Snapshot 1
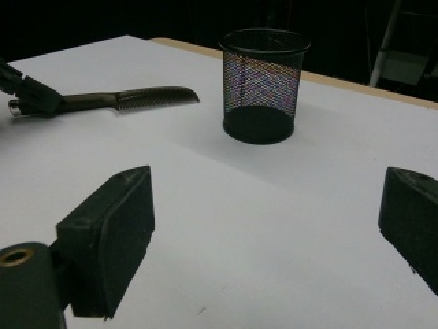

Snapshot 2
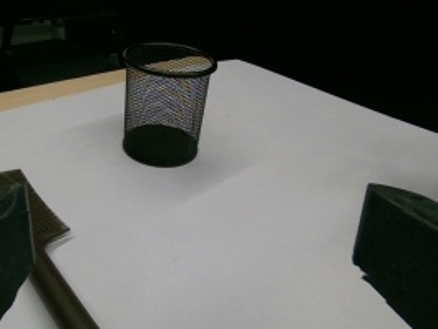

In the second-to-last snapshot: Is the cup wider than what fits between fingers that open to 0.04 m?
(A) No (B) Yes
B
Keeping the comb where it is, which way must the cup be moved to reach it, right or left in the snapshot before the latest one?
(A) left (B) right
A
